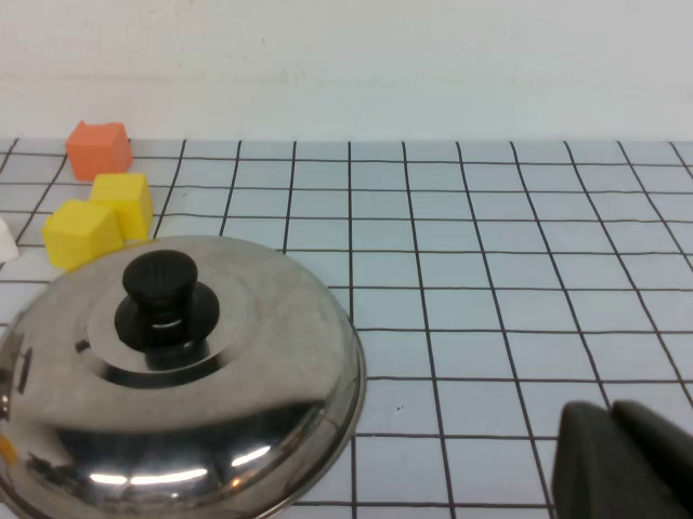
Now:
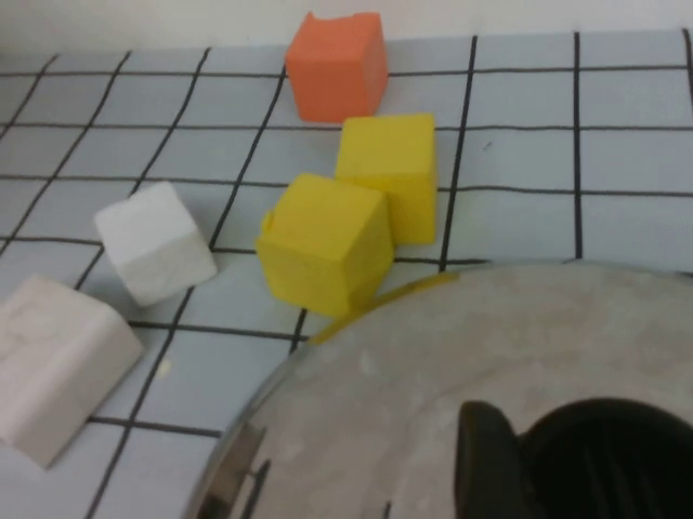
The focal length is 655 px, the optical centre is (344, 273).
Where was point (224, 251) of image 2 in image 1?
[24, 246]
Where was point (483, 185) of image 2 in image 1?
[177, 213]
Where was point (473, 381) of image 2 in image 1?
hidden
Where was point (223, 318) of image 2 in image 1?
[22, 276]
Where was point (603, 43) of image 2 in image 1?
[254, 146]
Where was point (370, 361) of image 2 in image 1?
[94, 269]
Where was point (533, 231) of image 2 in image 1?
[199, 234]
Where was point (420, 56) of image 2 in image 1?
[153, 148]
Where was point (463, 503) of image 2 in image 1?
on the gripper
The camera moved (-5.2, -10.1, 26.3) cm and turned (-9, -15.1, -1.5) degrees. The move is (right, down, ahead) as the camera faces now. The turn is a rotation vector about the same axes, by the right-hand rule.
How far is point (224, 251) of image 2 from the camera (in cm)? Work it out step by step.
In image 1: (24, 246)
Lens distortion: small
Without the rotation = (24, 246) rotated by (9, 15.1, 1.5) degrees = (216, 142)
Shift in y = 142 - 251 = -109 px
Pixels from centre = 142 - 273 = -131 px
Depth = (focal length * move down - pixels from centre * move ahead) / shift = (655 * (-10.1) - (-131) * 26.3) / (-109) = (-6615.5 - (-3445.3)) / (-109) = -3170.2 / (-109) = 29.1 cm
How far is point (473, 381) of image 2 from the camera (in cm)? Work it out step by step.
In image 1: hidden, so can't triangulate
Estimated depth ~ 18.2 cm
